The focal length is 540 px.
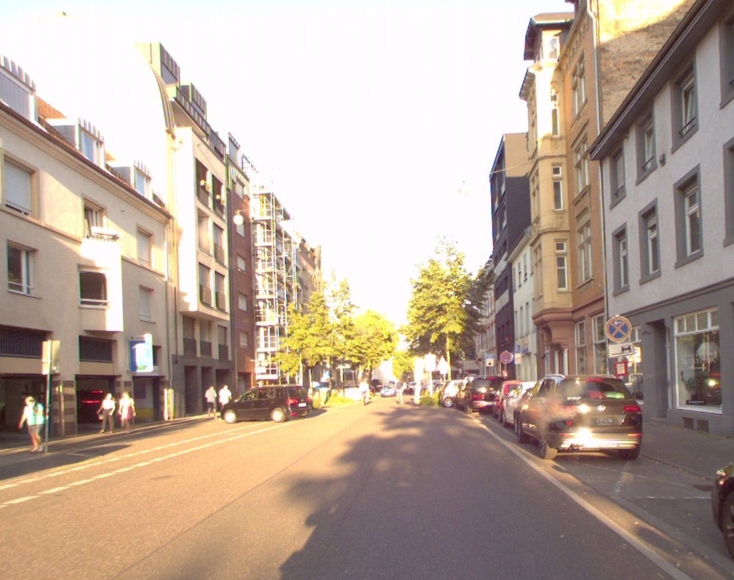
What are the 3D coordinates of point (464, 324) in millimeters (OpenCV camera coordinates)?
(6348, 2254, 34153)

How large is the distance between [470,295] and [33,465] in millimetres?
26377

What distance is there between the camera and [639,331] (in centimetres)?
1662

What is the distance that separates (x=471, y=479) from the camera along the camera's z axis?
796 cm

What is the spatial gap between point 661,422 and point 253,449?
1154cm

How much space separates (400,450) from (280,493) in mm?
4925

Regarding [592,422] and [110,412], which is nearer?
[592,422]

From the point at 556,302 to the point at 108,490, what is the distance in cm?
2004

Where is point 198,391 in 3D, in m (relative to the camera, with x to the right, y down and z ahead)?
(-9.75, 5.94, 31.68)

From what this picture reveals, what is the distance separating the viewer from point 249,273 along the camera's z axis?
42823 mm

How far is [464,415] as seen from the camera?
74.9 feet

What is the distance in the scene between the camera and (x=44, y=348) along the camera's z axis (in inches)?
634

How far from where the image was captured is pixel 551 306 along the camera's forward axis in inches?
943

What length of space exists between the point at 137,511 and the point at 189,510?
0.70 metres

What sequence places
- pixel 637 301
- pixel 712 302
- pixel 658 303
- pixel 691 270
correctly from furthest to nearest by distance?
pixel 637 301
pixel 658 303
pixel 691 270
pixel 712 302

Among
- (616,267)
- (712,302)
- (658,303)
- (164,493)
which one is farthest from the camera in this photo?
(616,267)

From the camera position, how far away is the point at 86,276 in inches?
992

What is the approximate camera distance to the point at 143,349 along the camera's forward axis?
80.4 ft

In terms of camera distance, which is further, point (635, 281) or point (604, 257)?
point (604, 257)

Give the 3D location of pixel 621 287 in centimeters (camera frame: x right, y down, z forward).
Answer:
(897, -10, 1838)

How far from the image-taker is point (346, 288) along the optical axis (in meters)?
44.9

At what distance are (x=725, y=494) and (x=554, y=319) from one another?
20.3 metres

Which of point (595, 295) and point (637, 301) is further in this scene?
point (595, 295)
